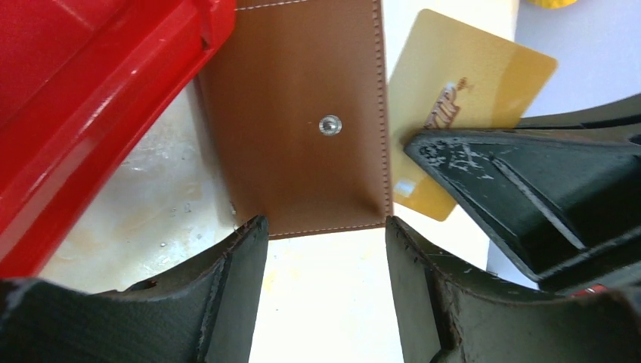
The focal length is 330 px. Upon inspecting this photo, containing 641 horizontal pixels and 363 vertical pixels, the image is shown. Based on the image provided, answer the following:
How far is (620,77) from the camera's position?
1.680 feet

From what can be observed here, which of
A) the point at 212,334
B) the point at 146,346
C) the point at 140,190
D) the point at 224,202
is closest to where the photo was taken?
the point at 146,346

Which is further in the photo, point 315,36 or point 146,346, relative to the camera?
point 315,36

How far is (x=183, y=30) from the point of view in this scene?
98 millimetres

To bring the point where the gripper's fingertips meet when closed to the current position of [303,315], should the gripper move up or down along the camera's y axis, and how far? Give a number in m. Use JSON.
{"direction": "down", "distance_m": 0.073}

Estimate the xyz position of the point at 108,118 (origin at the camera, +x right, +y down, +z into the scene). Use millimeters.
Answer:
(-59, -17, 87)

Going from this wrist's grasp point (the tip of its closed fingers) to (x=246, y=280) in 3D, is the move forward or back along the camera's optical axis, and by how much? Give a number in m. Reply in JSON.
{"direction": "back", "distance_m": 0.041}

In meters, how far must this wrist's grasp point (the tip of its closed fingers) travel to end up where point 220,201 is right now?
0.056

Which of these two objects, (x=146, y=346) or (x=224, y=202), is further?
(x=224, y=202)

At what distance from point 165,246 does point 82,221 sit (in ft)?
0.114

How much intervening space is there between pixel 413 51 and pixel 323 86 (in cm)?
3.8

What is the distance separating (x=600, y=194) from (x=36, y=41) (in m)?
0.207

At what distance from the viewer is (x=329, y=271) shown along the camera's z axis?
0.792 ft

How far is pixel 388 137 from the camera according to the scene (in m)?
0.136

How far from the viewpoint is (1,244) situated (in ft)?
0.241

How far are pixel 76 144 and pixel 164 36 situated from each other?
38mm

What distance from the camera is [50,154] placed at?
0.077 meters

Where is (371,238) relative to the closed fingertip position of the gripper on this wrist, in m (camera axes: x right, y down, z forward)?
(0.039, 0.029, 0.129)

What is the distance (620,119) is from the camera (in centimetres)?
12.1

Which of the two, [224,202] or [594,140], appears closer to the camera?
[594,140]

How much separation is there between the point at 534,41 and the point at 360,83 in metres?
0.614

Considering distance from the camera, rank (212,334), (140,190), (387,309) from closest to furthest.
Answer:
(212,334) → (140,190) → (387,309)

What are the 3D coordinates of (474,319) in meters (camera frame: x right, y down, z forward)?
(0.027, 0.025, 0.059)

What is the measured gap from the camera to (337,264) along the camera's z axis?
0.809 ft

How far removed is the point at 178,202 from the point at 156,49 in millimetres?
75

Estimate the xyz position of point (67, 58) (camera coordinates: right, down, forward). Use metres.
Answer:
(-0.088, -0.042, 0.110)

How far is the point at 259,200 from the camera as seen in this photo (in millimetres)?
150
